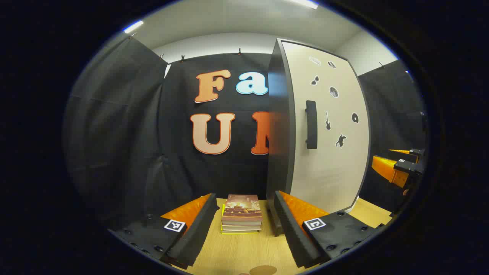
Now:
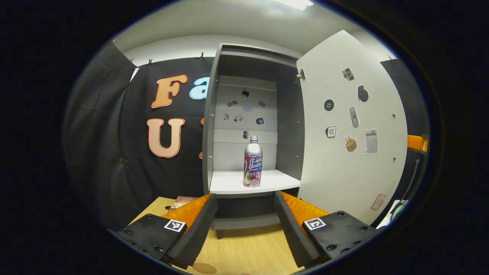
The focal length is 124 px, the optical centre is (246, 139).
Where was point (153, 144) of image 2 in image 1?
[198, 141]
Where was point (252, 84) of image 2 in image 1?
hidden
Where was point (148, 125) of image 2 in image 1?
[192, 121]
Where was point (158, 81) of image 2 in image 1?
[198, 77]
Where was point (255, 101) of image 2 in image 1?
hidden
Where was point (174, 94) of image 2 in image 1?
[219, 88]
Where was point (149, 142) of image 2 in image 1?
[193, 139]
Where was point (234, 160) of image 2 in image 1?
hidden
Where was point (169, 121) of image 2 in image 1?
[218, 116]
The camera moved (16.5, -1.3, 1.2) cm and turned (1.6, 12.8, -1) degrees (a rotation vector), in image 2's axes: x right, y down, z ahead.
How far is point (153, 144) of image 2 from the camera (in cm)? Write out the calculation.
Same point in image 1: (198, 141)
Lens distortion: too large to triangulate
Estimated depth ~ 68.6 cm
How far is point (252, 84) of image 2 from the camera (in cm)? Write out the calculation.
Same point in image 1: hidden, so can't triangulate
Estimated depth ~ 67.8 cm
